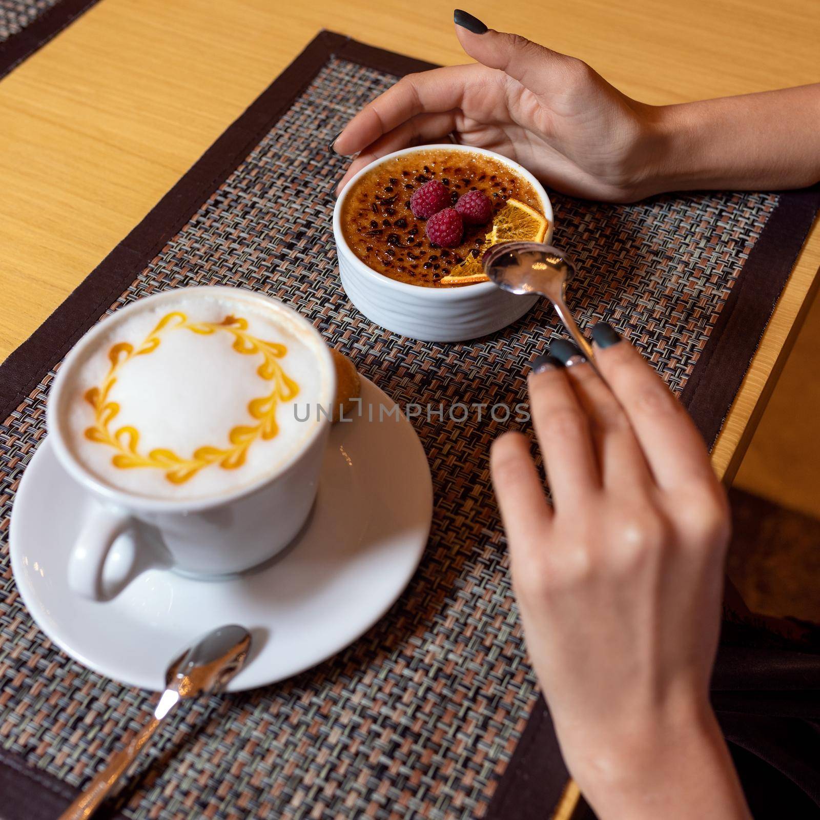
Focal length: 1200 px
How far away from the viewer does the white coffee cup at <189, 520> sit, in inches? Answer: About 16.2 in.
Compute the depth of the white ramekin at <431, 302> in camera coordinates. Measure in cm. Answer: About 51.8 cm.
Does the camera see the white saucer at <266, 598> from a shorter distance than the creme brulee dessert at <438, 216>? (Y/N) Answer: Y.
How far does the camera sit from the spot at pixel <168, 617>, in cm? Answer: About 45.0 cm.
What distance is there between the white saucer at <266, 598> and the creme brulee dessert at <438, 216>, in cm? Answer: About 19.2 cm.
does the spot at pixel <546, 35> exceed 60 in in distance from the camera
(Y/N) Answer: N.
